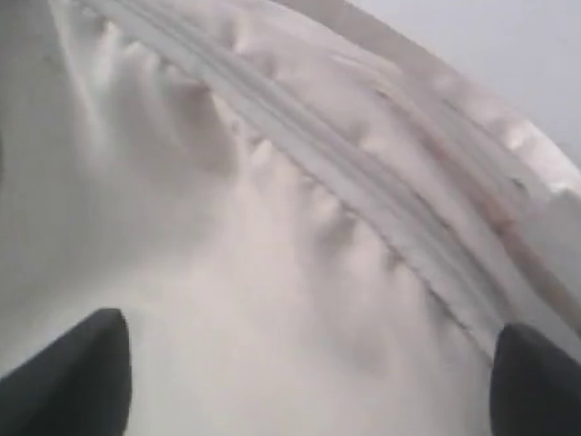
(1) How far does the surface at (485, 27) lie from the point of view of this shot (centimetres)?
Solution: Around 37.3 centimetres.
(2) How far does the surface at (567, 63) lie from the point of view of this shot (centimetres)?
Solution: Around 35.9 centimetres.
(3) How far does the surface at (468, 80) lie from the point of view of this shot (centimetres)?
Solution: Around 36.5 centimetres.
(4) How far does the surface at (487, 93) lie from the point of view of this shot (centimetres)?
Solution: Around 35.9 centimetres.
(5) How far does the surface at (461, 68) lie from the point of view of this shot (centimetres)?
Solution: Around 37.0 centimetres.
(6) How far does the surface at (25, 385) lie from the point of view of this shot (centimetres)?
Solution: Around 9.0 centimetres.
